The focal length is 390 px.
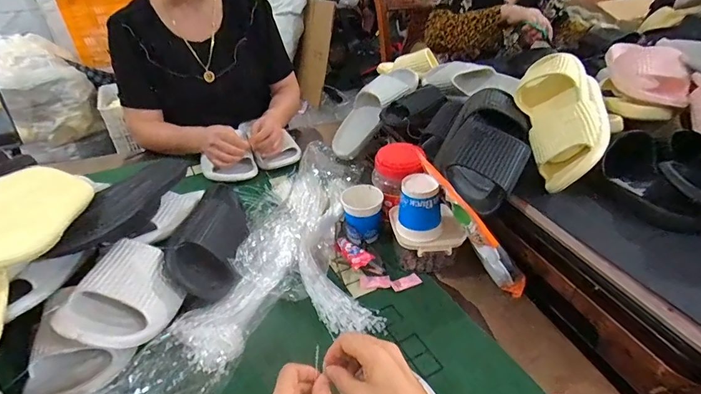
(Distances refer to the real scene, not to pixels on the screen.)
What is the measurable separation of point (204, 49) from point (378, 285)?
30.59 inches

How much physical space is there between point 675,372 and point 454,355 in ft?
0.75

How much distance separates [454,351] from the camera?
0.50 meters

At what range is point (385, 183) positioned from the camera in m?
0.67

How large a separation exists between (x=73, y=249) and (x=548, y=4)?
152.5 cm

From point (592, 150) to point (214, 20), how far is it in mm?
899

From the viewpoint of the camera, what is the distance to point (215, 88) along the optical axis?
3.421 ft

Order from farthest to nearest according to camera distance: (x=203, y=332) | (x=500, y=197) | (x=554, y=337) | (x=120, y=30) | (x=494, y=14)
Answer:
(x=494, y=14) → (x=120, y=30) → (x=500, y=197) → (x=554, y=337) → (x=203, y=332)

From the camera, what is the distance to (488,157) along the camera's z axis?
1.885 feet

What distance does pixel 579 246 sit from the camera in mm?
513

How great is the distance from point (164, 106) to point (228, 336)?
0.80 metres

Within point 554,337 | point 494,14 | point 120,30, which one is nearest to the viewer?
point 554,337

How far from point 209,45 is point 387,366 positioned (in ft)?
3.03

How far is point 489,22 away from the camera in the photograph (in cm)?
114.6

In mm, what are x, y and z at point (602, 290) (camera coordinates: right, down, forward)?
(313, 117, 485)

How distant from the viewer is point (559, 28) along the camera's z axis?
126.1 cm

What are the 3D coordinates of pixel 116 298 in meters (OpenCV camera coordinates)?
(-0.283, 0.122, 0.469)

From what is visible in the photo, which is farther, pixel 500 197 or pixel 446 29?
pixel 446 29

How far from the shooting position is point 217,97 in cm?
104.6

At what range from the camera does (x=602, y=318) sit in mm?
493

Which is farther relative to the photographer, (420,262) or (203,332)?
(420,262)

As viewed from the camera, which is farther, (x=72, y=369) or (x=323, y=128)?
(x=323, y=128)

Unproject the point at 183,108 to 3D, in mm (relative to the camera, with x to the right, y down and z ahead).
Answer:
(-454, -239, 1054)
